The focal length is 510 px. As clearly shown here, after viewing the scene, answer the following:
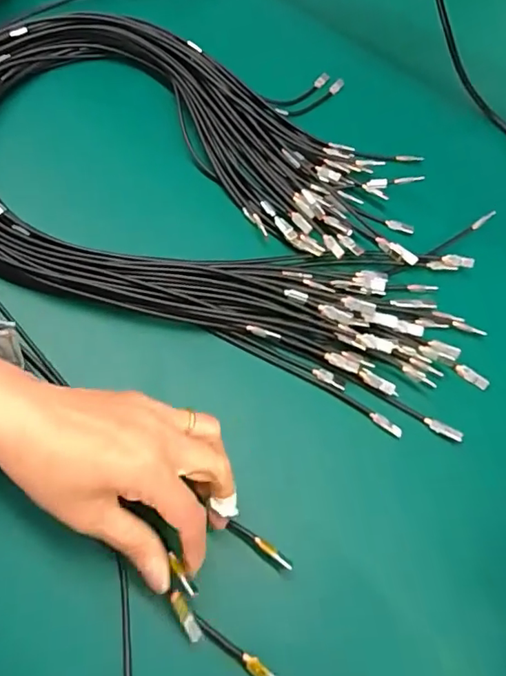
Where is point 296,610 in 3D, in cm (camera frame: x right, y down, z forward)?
(2.7, 18.2, 40.6)

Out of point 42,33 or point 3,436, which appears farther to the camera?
point 42,33

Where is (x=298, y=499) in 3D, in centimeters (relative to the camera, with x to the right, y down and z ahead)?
(3.2, 11.7, 43.0)

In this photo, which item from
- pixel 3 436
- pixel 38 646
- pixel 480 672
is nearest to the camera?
pixel 3 436

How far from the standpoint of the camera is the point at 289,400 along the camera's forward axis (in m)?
0.431

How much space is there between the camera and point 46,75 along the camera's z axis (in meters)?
0.476

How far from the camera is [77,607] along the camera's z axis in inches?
13.16

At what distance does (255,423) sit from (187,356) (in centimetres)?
7.6

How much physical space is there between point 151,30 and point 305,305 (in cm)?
31.7

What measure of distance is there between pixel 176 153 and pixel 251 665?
1.496ft

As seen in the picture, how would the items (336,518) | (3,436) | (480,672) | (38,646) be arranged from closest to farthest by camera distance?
(3,436) → (38,646) → (480,672) → (336,518)

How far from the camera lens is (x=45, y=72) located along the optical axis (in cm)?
47.3

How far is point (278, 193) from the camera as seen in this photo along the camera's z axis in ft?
1.450

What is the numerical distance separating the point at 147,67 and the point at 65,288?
0.892 ft

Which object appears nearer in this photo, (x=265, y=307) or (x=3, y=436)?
(x=3, y=436)

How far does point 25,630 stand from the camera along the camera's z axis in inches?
12.74

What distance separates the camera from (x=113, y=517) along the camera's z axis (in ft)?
0.918

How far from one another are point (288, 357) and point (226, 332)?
0.162 feet

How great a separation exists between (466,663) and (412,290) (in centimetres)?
24.2

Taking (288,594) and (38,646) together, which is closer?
(38,646)

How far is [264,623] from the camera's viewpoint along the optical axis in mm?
401

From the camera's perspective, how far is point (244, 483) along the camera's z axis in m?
0.434

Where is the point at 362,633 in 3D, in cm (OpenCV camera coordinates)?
(6.9, 19.0, 39.8)
